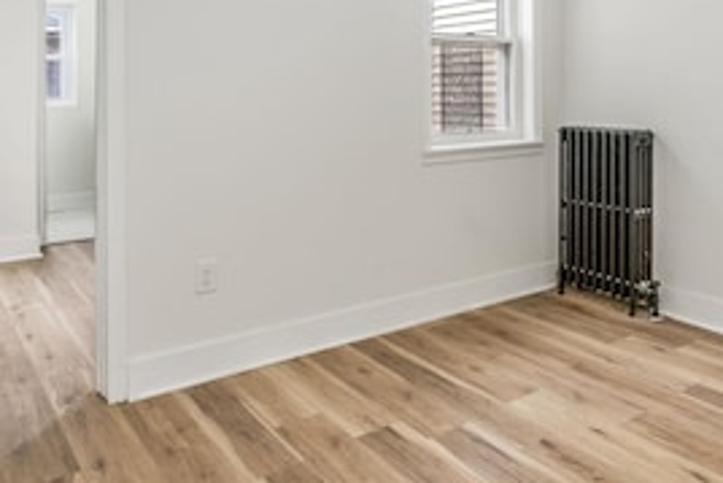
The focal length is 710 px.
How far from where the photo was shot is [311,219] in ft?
10.7

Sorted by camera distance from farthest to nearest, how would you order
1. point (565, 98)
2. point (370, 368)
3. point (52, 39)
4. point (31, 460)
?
point (52, 39) → point (565, 98) → point (370, 368) → point (31, 460)

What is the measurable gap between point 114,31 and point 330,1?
0.88 meters

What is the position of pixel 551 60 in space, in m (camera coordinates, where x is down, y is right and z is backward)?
(-1.01, 1.07, -3.81)

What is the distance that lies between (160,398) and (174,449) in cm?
43

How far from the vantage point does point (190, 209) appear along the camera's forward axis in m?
3.00

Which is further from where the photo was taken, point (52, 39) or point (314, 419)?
point (52, 39)

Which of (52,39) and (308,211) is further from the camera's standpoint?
(52,39)

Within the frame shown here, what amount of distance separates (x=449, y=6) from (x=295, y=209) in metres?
1.52

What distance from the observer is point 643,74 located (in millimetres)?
3375

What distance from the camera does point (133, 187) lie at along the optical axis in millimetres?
2870

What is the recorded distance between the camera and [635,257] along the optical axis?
3.45 m

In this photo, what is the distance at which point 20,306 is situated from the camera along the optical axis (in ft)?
14.5

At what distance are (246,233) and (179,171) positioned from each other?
38 centimetres

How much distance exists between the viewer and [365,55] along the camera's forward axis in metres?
3.26

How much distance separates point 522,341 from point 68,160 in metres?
5.54

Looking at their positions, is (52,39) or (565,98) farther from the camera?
(52,39)

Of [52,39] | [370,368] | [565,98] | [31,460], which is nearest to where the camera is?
[31,460]

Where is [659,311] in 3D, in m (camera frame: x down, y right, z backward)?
(0.36, 1.51, -3.49)

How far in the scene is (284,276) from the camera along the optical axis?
10.6 ft

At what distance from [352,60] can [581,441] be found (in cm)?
186

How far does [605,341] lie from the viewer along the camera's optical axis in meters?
3.21

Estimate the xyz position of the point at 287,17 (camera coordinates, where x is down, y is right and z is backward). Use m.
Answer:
(-0.95, -0.30, -3.03)
